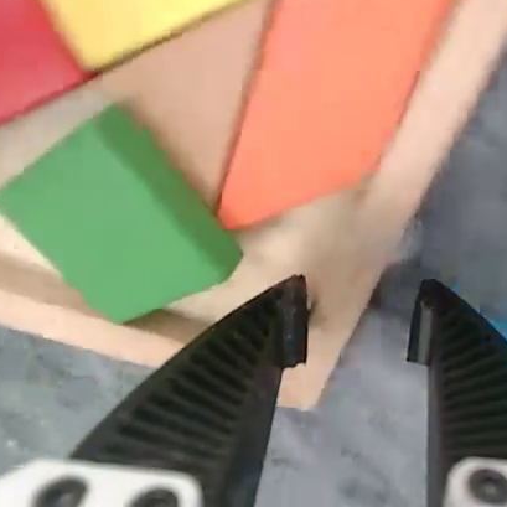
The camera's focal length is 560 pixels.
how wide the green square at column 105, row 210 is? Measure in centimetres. Approximately 3.2 centimetres.
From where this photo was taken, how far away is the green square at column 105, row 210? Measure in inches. It's about 4.2 inches away.
